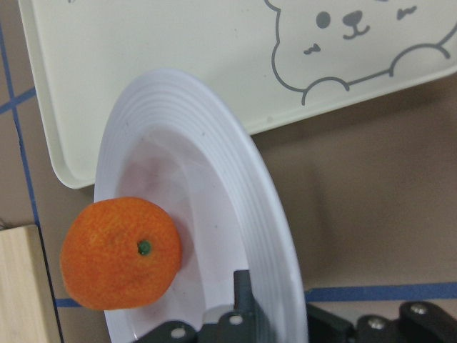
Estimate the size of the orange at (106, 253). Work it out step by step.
Actual size ≈ 7.1 cm
Edge pixels: (60, 257), (180, 248)
Size in pixels = √((180 − 60)² + (257 − 248)²) = 120 px
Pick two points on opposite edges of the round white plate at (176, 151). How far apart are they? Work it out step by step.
Actual size ≈ 10.6 cm
Edge pixels: (184, 73), (206, 320)
Size in pixels = √((206 − 184)² + (320 − 73)²) = 248 px
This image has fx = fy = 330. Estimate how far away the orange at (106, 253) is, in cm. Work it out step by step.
Distance from the camera = focal length × actual size ÷ size in pixels = 330 × 7.1 ÷ 120 = 19.5 cm
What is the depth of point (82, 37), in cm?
32.5
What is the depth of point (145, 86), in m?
0.179
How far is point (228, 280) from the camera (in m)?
0.180
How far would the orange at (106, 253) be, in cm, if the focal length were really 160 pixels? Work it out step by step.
Distance from the camera = focal length × actual size ÷ size in pixels = 160 × 7.1 ÷ 120 = 9.5 cm
